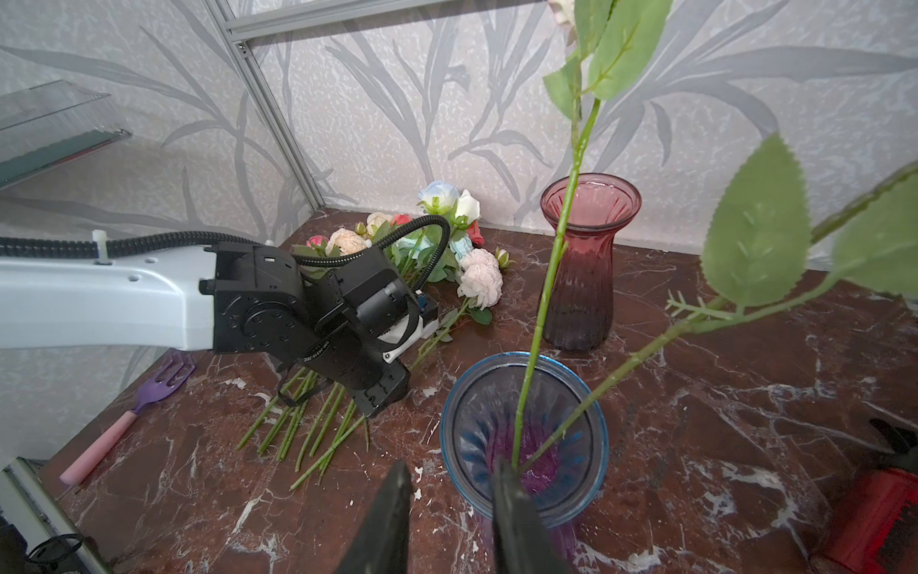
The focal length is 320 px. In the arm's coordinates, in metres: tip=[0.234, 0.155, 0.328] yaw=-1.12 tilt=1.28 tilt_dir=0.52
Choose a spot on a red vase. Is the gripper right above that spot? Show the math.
Red vase: at (607, 200)
Where the gripper would land: below the picture
Error right in the picture ≈ 0.166 m
Error up in the picture ≈ 0.297 m
Picture right, in the arm's axes = (cos(yaw), sin(yaw)) = (cos(-1.12), sin(-1.12)) = (0.436, -0.900)
Picture up, in the arm's axes = (-sin(yaw), cos(yaw)) = (0.900, 0.436)
Move = error right × picture right + error up × picture up = 0.166 × (0.436, -0.900) + 0.297 × (0.900, 0.436) = (0.340, -0.020) m
New position = tip + move = (0.234, 0.155) + (0.340, -0.020) = (0.574, 0.135) m
Length of the move = √(0.340² + (-0.020)²) = 0.341 m
Lined up (within 0.02 m)? 0.341 ≥ 0.02, so no
